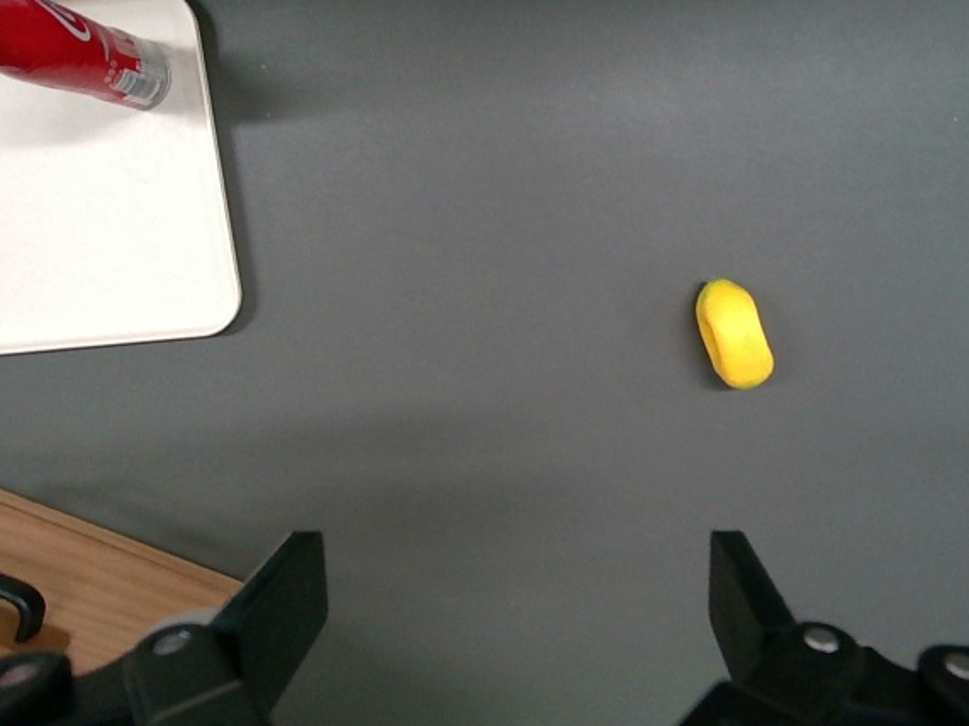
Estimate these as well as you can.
(1) What left-right shift would put the TCP in line with the red bottle at (77, 46)?
Solution: left by 10.9 inches
